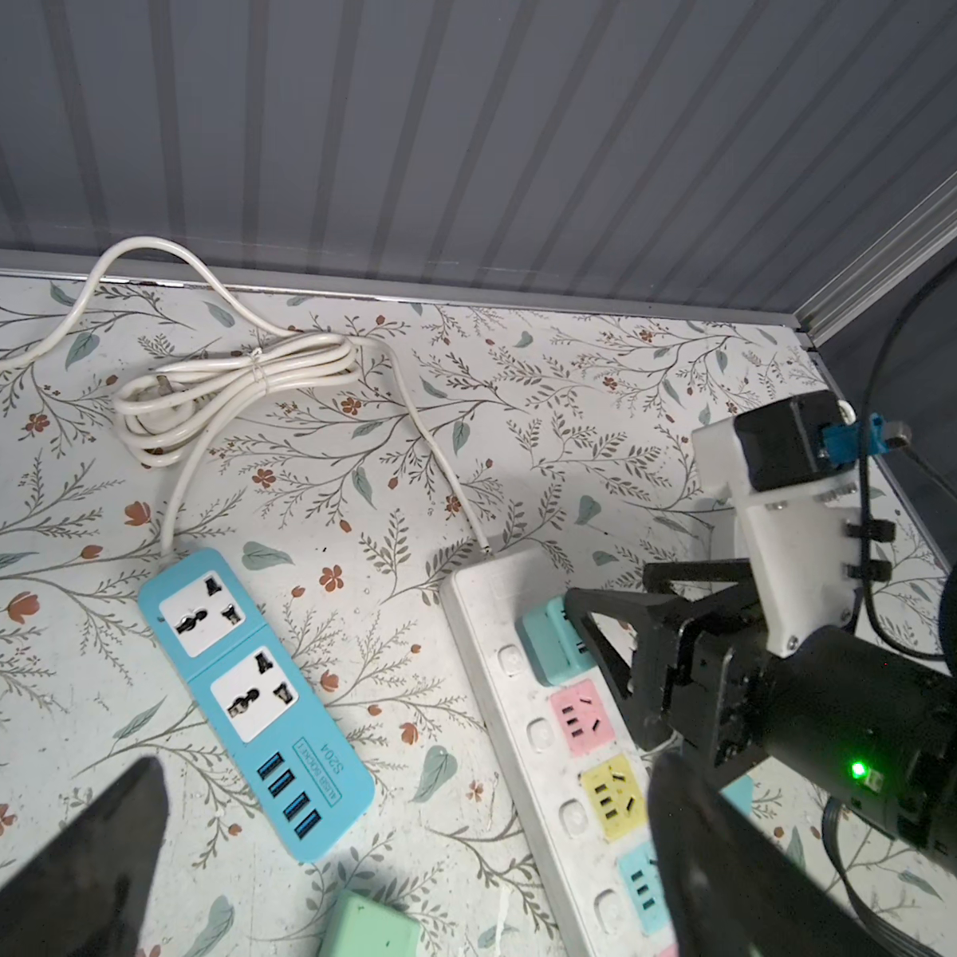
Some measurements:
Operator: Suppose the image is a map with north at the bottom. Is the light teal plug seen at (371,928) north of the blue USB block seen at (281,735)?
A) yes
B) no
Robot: A
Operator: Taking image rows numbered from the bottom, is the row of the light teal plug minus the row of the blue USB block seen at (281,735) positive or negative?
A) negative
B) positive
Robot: A
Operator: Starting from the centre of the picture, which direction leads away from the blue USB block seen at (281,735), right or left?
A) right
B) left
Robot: A
